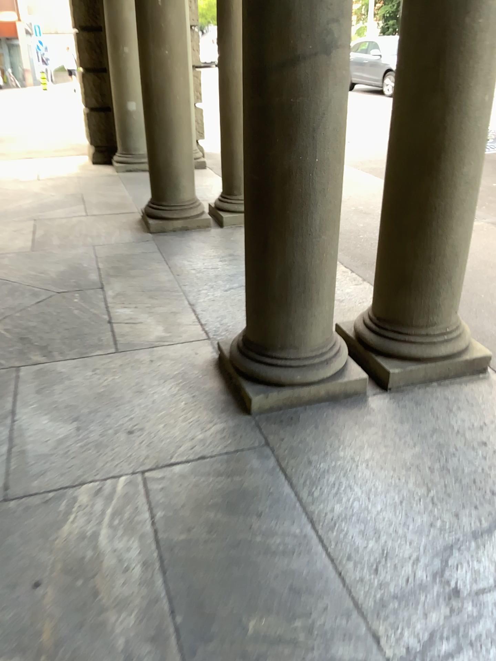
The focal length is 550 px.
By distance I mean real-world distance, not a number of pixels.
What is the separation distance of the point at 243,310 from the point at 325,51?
66.3 inches

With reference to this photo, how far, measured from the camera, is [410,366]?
8.65 ft

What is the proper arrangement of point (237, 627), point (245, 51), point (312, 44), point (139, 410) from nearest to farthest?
point (237, 627) < point (312, 44) < point (245, 51) < point (139, 410)

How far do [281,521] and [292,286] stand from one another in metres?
0.93

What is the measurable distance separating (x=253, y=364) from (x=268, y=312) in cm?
24

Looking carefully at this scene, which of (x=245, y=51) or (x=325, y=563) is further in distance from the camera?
(x=245, y=51)

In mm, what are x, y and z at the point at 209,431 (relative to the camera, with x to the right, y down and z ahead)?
(-160, 457, 2340)

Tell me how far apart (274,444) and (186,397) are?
52 cm

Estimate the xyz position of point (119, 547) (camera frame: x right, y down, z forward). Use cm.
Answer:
(-41, 72, 177)

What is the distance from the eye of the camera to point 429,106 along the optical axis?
7.31 ft

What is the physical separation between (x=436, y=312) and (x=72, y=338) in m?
1.95

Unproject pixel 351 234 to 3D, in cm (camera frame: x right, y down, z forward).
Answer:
(88, -74, 465)

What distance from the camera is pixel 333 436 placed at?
7.58 feet

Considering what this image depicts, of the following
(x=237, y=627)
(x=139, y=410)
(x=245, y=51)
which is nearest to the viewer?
(x=237, y=627)

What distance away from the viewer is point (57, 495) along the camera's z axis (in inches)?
78.3

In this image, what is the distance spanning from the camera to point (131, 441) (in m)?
2.28

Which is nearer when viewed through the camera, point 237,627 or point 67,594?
point 237,627

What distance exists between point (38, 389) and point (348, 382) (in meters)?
1.46

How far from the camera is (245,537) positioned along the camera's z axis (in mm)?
1814

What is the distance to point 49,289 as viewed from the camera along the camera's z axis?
378 cm

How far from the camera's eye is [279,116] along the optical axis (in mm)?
2041

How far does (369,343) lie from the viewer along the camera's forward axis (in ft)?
8.95

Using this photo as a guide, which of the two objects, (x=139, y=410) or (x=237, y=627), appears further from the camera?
(x=139, y=410)
